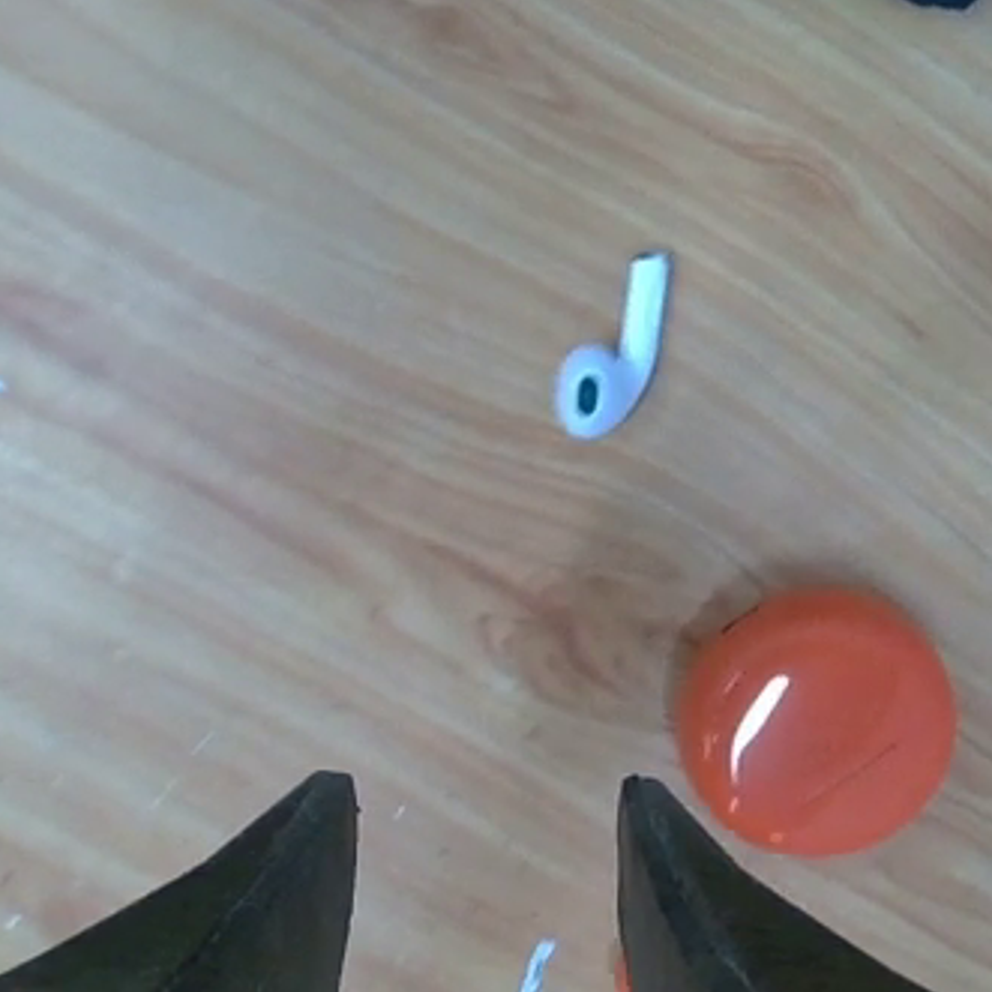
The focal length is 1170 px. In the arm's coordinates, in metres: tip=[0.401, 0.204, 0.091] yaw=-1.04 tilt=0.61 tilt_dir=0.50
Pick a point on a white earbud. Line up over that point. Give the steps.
White earbud: at (597, 385)
Where the gripper would land: (491, 661)
Gap right in the image ≈ 0.019 m
Gap up in the image ≈ 0.050 m
Image right, in the arm's axes = (cos(yaw), sin(yaw)) = (cos(-1.04), sin(-1.04)) = (0.506, -0.862)
Image up, in the arm's axes = (-sin(yaw), cos(yaw)) = (0.862, 0.506)
Move = gap right × image right + gap up × image up = 0.019 × (0.506, -0.862) + 0.050 × (0.862, 0.506) = (0.053, 0.009) m
New position = tip + move = (0.401, 0.204) + (0.053, 0.009) = (0.454, 0.213) m
Length of the move = √(0.053² + 0.009²) = 0.054 m
Lined up to begin with (within 0.02 m)? 0.054 ≥ 0.02, so no
